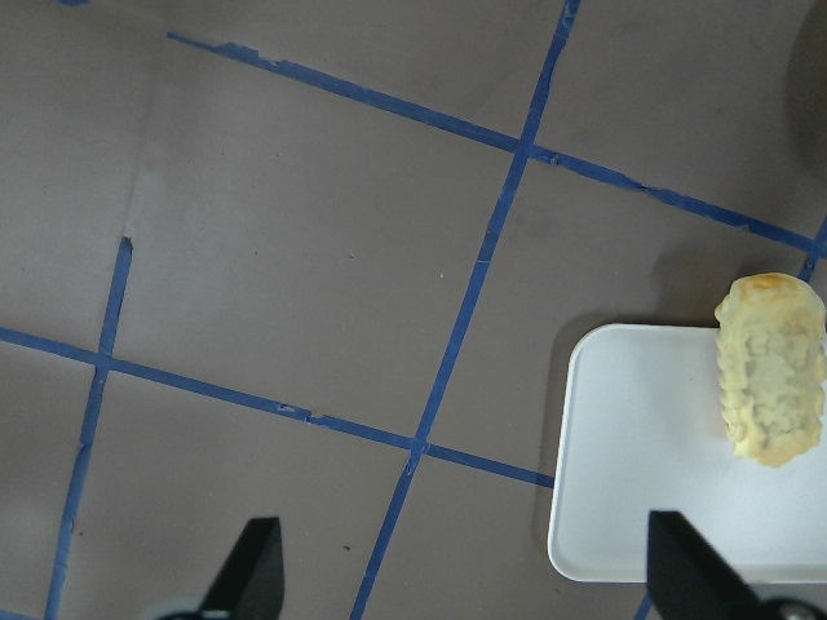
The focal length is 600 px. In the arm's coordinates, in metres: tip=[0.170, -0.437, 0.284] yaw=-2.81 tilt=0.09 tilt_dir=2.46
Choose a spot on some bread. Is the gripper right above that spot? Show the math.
Bread: pixel (770, 315)
Going straight down, the gripper lands at: (413, 315)
Error right in the picture ≈ 0.238 m
Error up in the picture ≈ 0.003 m
Picture right, in the arm's axes = (cos(yaw), sin(yaw)) = (cos(-2.81), sin(-2.81)) = (-0.946, -0.326)
Picture up, in the arm's axes = (-sin(yaw), cos(yaw)) = (0.326, -0.946)
Move = error right × picture right + error up × picture up = 0.238 × (-0.946, -0.326) + 0.003 × (0.326, -0.946) = (-0.224, -0.080) m
Goal = tip + move = (0.170, -0.437) + (-0.224, -0.080) = (-0.054, -0.517) m
Length of the move = √((-0.224)² + (-0.080)²) = 0.238 m
Lined up (within 0.02 m)? 0.238 ≥ 0.02, so no
